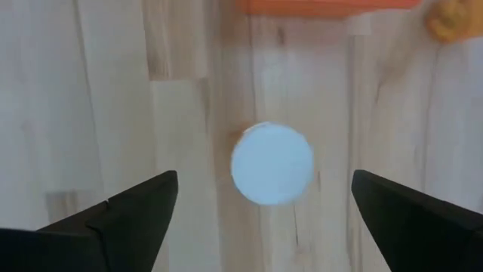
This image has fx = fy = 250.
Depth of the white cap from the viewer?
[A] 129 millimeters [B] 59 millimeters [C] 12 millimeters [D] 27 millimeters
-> [A]
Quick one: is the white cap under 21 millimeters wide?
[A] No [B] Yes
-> [A]
